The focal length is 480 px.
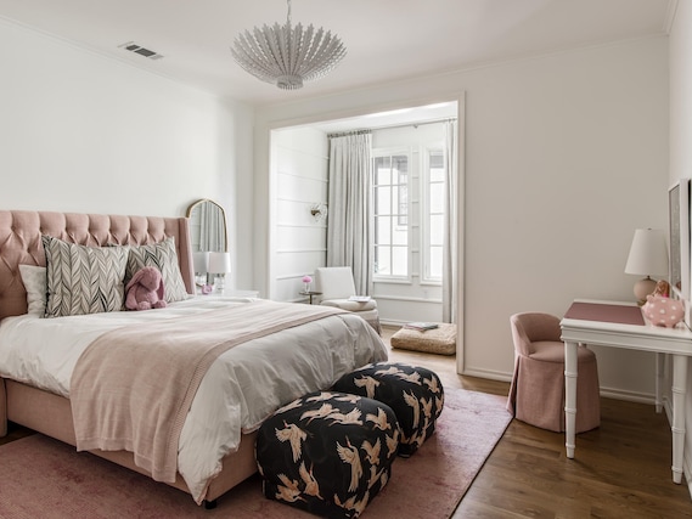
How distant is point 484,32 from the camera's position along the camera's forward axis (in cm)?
364

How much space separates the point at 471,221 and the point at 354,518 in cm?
291

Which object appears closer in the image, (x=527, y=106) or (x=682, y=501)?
(x=682, y=501)

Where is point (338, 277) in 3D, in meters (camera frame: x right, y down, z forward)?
(-0.10, 0.24, 6.19)

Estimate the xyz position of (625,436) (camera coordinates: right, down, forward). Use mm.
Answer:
(1753, 1114, 3058)

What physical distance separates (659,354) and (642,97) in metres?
1.91

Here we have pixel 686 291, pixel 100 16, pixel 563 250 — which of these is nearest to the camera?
pixel 686 291

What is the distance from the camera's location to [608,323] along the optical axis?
2.66 m

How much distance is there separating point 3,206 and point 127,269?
3.02ft

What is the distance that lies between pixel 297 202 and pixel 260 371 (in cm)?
417

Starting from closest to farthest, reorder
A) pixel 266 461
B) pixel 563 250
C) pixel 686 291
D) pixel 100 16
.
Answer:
pixel 266 461 < pixel 686 291 < pixel 100 16 < pixel 563 250

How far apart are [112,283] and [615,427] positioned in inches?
141

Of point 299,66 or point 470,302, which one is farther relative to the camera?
point 470,302

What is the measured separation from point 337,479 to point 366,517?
267 mm

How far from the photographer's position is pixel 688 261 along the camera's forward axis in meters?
2.51

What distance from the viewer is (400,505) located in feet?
7.34

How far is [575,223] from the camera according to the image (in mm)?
3915

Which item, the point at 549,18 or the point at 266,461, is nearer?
the point at 266,461

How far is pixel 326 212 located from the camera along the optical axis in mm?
7006

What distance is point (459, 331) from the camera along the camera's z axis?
14.3 ft

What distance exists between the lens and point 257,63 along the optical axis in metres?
2.95

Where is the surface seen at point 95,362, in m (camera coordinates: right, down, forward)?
(-1.29, 0.53, 2.43)

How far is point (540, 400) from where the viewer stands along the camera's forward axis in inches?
124
